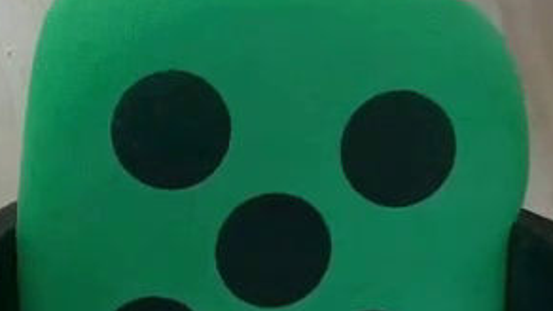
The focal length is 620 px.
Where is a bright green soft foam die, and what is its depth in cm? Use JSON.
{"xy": [277, 156], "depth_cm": 8.7}
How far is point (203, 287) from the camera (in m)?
0.088
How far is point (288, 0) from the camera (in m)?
0.086
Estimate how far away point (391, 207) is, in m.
0.088
